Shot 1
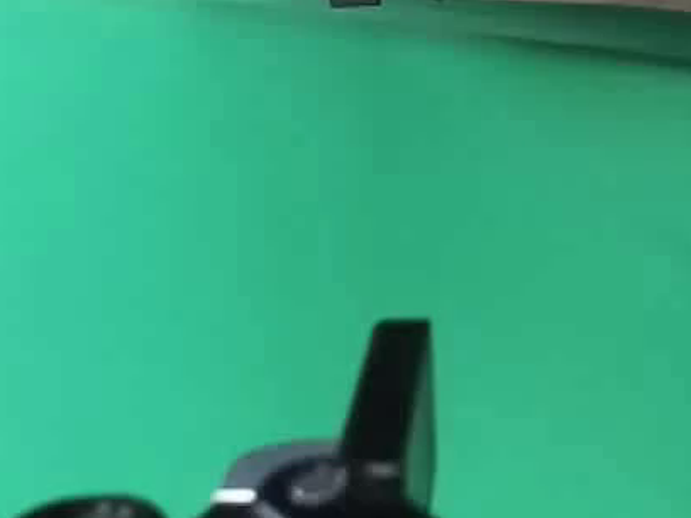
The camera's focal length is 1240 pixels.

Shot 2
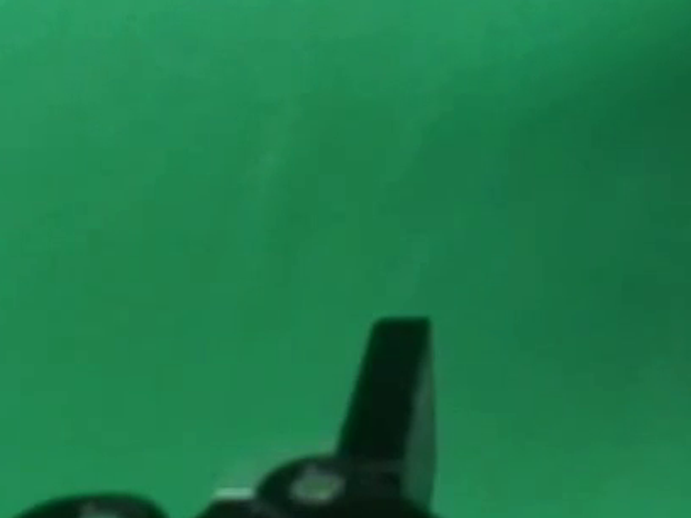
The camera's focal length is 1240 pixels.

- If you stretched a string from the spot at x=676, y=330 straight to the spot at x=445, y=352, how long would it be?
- around 5.8 centimetres
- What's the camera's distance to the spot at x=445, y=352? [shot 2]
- around 31.0 centimetres
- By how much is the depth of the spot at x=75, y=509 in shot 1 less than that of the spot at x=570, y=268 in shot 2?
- 18.4 centimetres
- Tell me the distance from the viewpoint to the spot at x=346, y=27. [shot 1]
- around 61.6 centimetres
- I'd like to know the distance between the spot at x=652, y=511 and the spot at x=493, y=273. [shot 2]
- around 8.1 centimetres
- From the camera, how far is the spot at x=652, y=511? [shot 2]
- around 32.2 centimetres
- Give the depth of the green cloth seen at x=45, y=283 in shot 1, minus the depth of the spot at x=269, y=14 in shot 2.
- 41.0 centimetres
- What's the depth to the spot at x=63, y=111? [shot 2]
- around 29.6 centimetres
